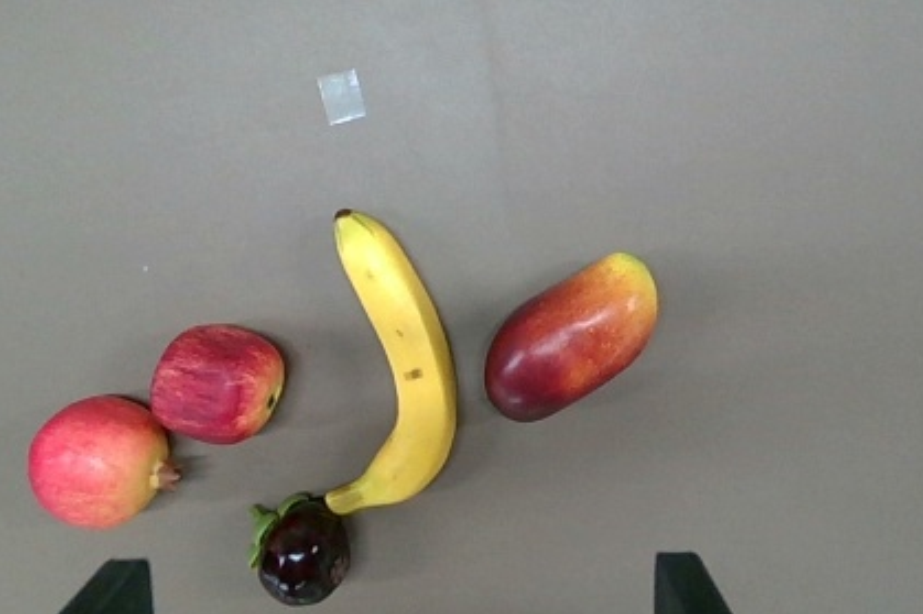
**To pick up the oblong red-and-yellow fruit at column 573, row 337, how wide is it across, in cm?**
6.3 cm

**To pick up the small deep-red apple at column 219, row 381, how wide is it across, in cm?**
7.3 cm

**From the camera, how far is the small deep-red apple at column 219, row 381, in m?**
0.489 m

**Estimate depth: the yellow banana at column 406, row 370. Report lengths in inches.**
20.2 in

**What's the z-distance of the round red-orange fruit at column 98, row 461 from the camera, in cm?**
49.2 cm

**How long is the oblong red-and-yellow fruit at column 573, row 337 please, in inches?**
4.6 in

